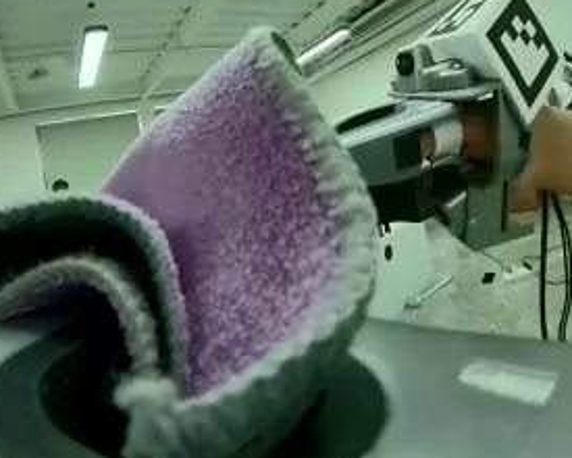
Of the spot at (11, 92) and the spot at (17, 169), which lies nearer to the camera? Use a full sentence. Of the spot at (11, 92) and the spot at (17, 169), the one in front from the camera's view is the spot at (11, 92).
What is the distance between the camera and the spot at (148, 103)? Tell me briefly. The depth of the spot at (148, 103) is 4.2 meters.
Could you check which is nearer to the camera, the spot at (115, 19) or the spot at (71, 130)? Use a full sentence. For the spot at (115, 19) versus the spot at (71, 130), closer to the camera is the spot at (115, 19).
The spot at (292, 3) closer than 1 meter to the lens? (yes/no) No.
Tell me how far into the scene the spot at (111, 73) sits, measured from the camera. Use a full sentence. The distance from the camera to the spot at (111, 73) is 3.2 meters.
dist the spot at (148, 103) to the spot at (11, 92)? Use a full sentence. The Euclidean distance from the spot at (148, 103) to the spot at (11, 92) measures 2.2 meters.
